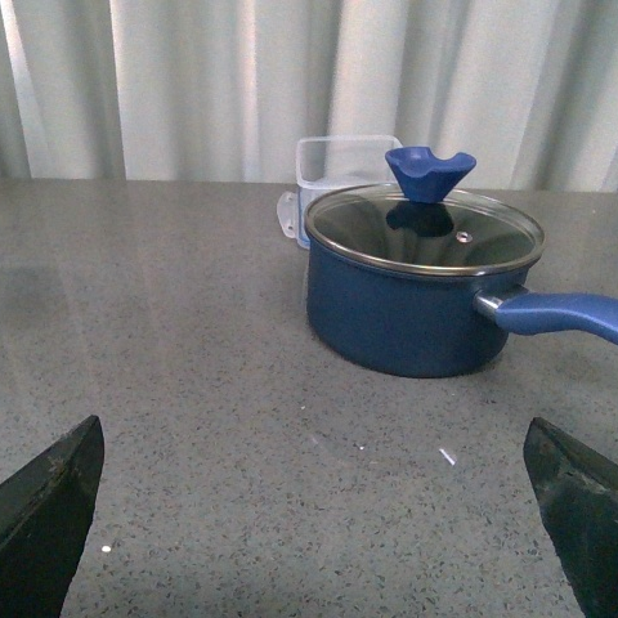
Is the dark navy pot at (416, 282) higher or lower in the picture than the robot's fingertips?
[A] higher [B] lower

A

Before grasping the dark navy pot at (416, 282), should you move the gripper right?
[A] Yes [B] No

A

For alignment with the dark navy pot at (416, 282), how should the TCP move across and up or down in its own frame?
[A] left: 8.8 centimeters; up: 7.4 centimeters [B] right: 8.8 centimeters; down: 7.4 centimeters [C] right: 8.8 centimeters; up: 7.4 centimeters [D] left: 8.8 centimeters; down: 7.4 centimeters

B

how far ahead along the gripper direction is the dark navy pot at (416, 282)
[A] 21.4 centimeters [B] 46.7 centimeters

A

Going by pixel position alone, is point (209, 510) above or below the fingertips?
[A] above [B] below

B

